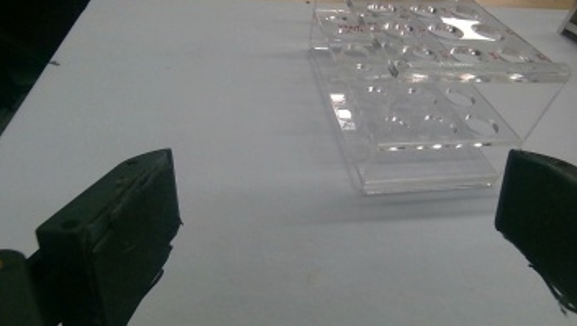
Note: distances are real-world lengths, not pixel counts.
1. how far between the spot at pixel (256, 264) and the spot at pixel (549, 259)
Approximately 105 mm
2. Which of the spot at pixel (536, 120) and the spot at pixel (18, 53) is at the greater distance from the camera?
The spot at pixel (18, 53)
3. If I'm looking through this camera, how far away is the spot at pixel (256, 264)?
Approximately 152 mm
